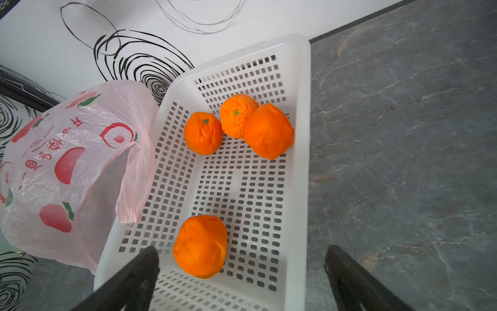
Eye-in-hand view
In comparison with the white perforated plastic basket located at (x=240, y=187), is the pink plastic bag located at (x=73, y=175) positioned left or right in the photo? left
The orange located at (x=201, y=245) won't move. To reach it, does the pink plastic bag located at (x=73, y=175) go up or down in the image? down
With respect to the white perforated plastic basket located at (x=240, y=187), what is the relative position of the orange located at (x=201, y=245) along the camera's left/right, up/down and forward/back axes? left by 49 mm, down by 53 mm, back by 86 mm
